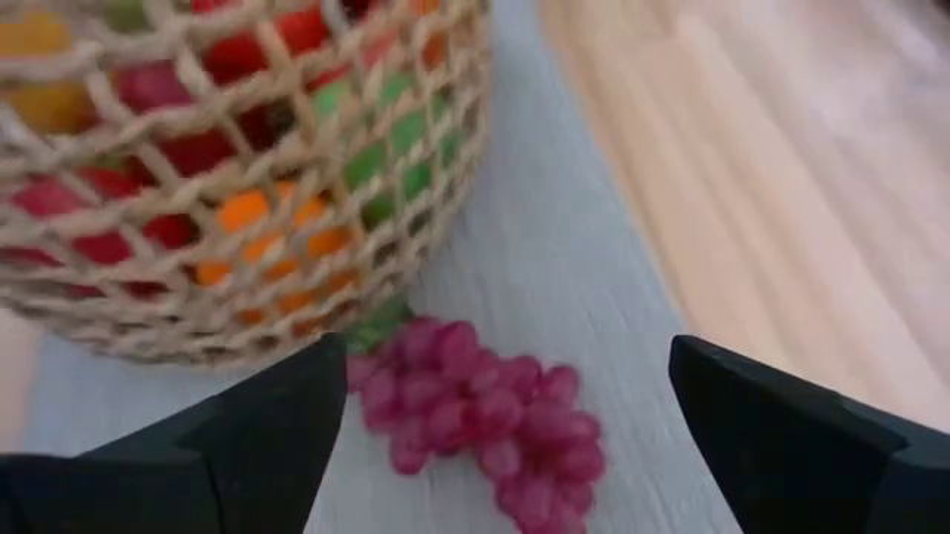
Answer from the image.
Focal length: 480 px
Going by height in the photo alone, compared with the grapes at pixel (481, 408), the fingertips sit higher.
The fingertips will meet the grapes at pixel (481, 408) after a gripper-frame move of 0.007 m left, 0.057 m down and 0.057 m forward.
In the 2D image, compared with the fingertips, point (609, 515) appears lower.
